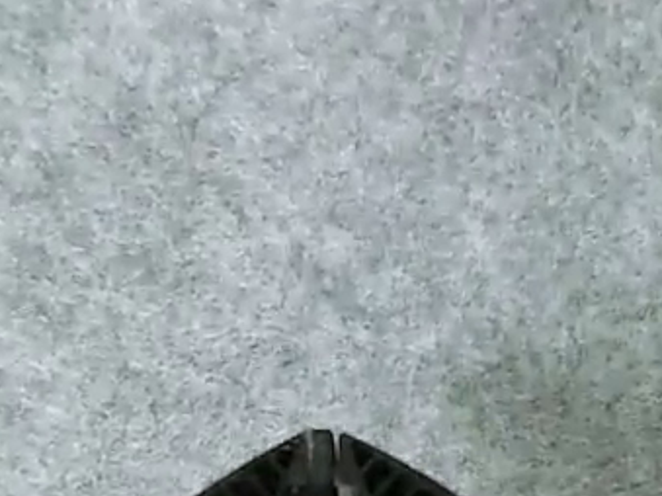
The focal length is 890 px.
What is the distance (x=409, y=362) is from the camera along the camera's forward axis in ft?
0.500

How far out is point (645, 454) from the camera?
0.145m

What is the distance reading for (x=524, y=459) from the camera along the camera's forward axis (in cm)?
15.0

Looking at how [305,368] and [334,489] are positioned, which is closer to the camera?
[334,489]

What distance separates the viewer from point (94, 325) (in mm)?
164

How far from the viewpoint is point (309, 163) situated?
153mm

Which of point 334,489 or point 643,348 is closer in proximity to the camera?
point 334,489

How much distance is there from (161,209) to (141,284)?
0.046 feet

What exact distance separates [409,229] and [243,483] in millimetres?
56

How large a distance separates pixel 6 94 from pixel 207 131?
38 millimetres

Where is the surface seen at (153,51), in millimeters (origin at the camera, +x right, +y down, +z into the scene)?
(-30, -33, 157)

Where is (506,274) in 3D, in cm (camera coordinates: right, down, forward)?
(2.9, 0.4, 14.7)

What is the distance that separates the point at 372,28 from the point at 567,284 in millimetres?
53

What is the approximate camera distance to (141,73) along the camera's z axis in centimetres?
15.8

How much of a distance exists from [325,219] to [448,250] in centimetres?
2.2

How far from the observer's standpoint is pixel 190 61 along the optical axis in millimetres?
155

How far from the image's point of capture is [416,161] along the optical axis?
0.149 m

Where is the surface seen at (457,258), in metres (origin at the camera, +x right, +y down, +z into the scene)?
(0.021, 0.002, 0.149)

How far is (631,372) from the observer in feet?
0.474

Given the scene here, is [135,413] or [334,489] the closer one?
[334,489]
